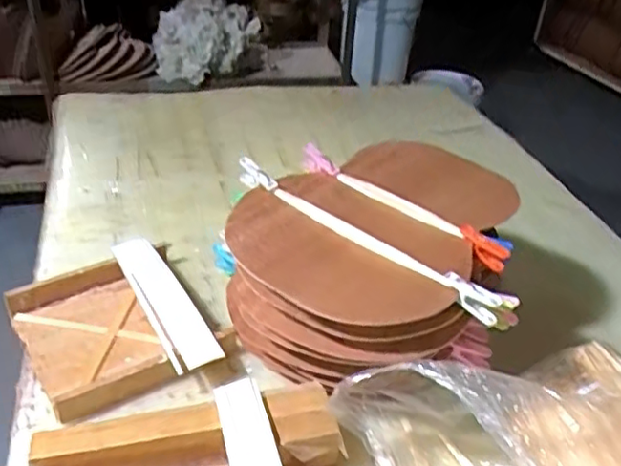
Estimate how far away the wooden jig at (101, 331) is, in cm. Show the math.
Edges: (56, 276), (118, 403)
Actual size ≈ 16.4 cm
Size in the image = √((118 - 56)² + (403 - 276)²) = 141 px
Focal length ≈ 650 px
Distance = focal length × actual size / size in the image = 650 × 16.4 / 141 = 75.6 cm
